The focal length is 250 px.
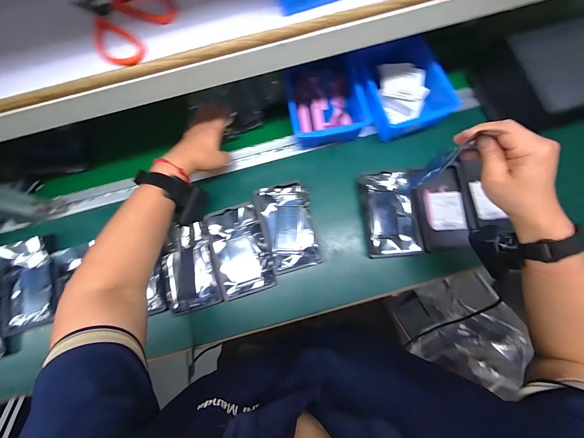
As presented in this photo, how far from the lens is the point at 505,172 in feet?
0.92

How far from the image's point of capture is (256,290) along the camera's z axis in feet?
1.46

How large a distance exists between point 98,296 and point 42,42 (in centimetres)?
62.4

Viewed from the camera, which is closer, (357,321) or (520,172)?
(520,172)

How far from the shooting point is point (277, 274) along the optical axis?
1.466ft

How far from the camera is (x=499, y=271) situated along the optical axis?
0.33 meters

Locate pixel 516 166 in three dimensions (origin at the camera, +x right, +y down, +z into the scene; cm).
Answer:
(24.3, -5.6, 27.6)

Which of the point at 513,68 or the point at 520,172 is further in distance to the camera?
the point at 513,68

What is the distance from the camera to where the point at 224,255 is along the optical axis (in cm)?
45.6

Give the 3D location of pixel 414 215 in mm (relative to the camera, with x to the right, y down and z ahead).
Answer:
(222, -6, 461)

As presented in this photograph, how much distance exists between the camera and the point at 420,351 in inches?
28.15

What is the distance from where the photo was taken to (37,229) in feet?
1.55

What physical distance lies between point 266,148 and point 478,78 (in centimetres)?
43.0

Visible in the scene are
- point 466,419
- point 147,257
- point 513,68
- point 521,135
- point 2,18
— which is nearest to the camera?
point 466,419

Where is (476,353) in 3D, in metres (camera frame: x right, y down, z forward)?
(0.460, 0.333, 0.633)

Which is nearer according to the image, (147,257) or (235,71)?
(147,257)

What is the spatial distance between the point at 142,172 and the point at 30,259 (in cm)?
31.0

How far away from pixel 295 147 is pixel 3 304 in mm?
591

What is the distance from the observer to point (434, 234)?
0.45 metres

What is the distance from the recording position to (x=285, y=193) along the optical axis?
0.47 meters

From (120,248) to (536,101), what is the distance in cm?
66.4

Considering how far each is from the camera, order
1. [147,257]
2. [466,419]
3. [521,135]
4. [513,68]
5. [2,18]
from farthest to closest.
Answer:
[2,18] > [513,68] > [147,257] > [521,135] > [466,419]

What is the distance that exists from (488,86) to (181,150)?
564mm
